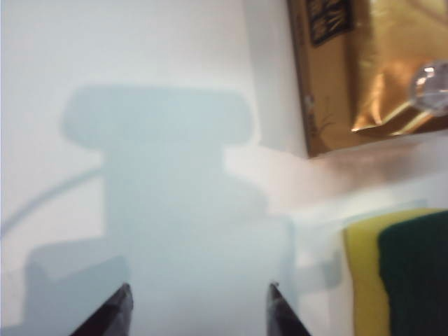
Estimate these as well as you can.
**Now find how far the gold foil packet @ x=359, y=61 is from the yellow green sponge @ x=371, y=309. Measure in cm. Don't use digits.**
Thirteen centimetres

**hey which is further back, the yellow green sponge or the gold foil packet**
The yellow green sponge

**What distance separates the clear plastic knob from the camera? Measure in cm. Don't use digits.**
Thirteen centimetres

